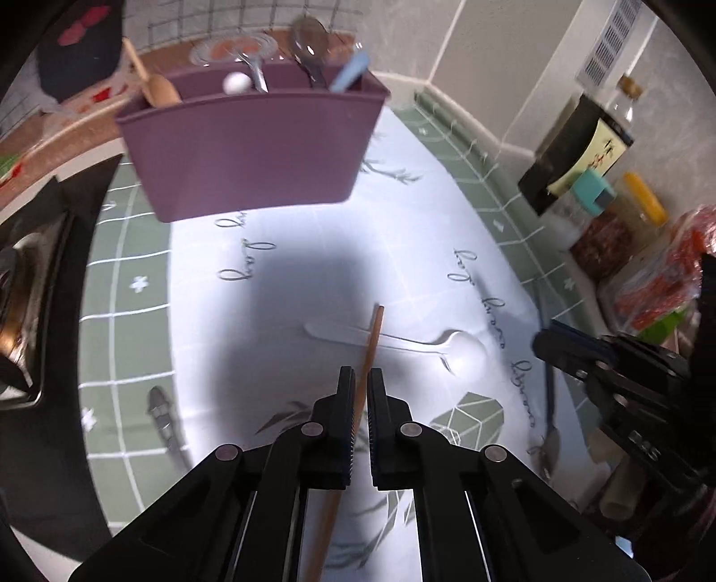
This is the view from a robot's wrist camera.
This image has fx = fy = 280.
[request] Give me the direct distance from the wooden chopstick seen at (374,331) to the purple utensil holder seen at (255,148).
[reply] The distance is about 15.0 centimetres.
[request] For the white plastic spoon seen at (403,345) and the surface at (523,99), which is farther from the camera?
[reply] The surface at (523,99) is further away.
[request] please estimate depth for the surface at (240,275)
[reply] Somewhere near 18.0 centimetres.
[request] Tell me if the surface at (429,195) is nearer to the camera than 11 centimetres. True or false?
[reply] false
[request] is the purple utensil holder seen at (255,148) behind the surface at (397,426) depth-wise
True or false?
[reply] true
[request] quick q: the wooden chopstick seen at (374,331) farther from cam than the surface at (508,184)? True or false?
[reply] false
